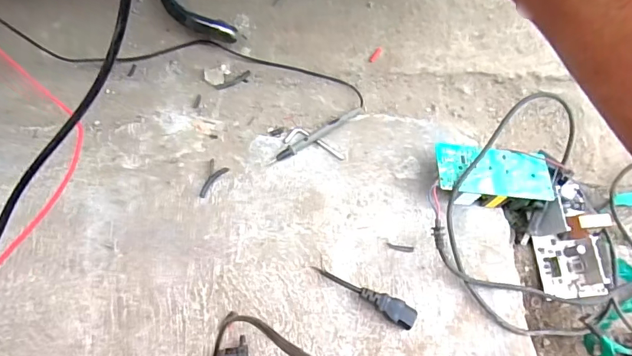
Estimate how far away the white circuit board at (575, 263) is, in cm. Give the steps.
Opposite edges: (539, 278), (610, 278)
True span ≈ 8.9 cm
Apparent span = 610 - 539 = 71 px
Focal length ≈ 440 px
Distance = focal length × true span / apparent span = 440 × 8.9 / 71 = 55.2 cm
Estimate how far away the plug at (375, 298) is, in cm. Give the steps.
Opposite edges: (314, 266), (409, 330)
True span ≈ 12.3 cm
Apparent span = √((409 - 314)² + (330 - 266)²) = 115 px
Distance = focal length × true span / apparent span = 440 × 12.3 / 115 = 47.1 cm
